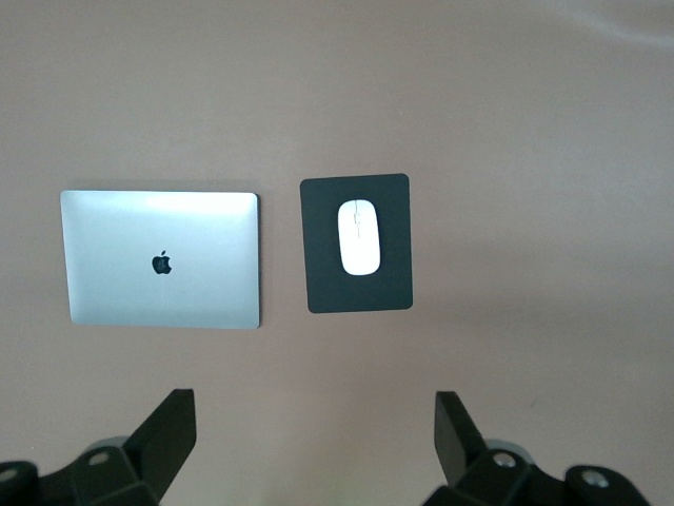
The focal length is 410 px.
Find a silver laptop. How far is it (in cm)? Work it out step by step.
Pixel: (162, 258)
Edge pixels: (65, 257), (258, 261)
Size in the image = √((258 − 65)² + (261 − 257)²) = 193 px
Actual size ≈ 30.5 cm
Distance from the camera = focal length × actual size ÷ size in the image = 410 × 30.5 ÷ 193 = 64.8 cm
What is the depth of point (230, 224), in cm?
61.9
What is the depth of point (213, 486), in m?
0.693
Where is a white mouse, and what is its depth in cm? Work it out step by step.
Pixel: (356, 216)
Edge pixels: (355, 201), (362, 274)
Size in the image = √((362 − 355)² + (274 − 201)²) = 73 px
Actual size ≈ 11.0 cm
Distance from the camera = focal length × actual size ÷ size in the image = 410 × 11.0 ÷ 73 = 61.8 cm
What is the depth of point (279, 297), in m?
0.644
